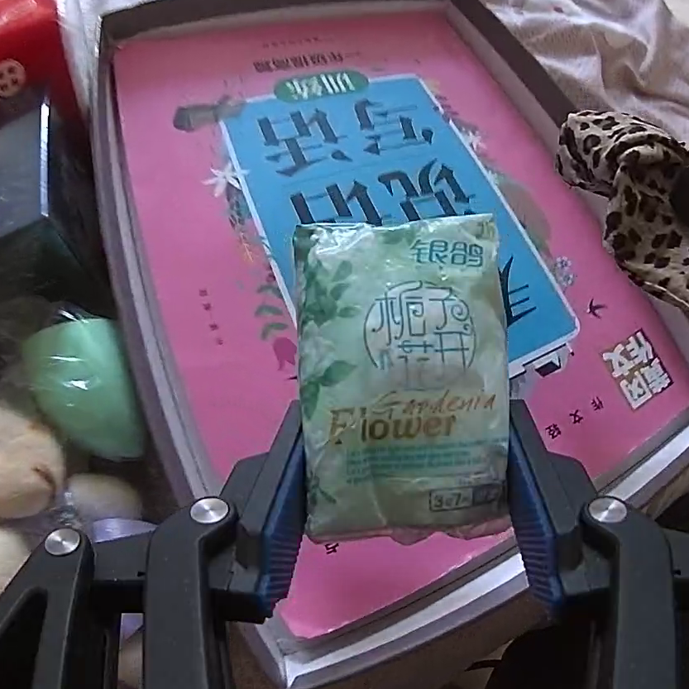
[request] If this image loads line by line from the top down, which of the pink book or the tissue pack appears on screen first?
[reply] The pink book.
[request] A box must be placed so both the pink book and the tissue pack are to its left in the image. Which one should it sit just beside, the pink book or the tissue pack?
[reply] The tissue pack.
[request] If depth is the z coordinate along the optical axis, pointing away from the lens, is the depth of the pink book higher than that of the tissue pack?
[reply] Yes.
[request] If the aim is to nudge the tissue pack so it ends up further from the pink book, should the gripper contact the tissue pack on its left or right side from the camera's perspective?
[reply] Left.
